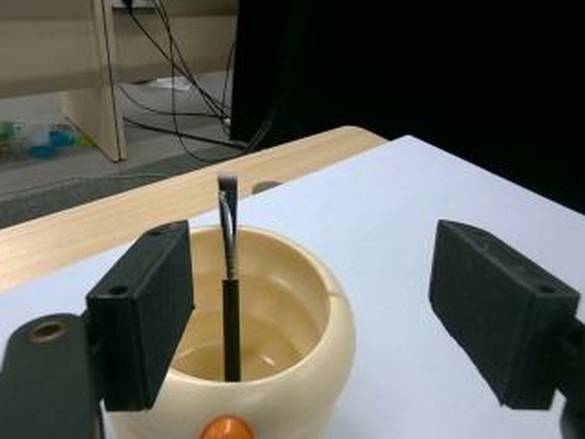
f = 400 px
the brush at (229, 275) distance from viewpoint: 7 in
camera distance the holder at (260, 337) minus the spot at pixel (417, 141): -13 in
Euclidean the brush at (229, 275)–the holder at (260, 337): 3 in
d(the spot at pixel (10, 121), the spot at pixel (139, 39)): 29 in
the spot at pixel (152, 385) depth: 3 in
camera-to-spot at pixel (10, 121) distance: 66 in
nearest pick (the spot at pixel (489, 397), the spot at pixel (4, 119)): the spot at pixel (489, 397)
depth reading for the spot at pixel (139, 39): 57 in
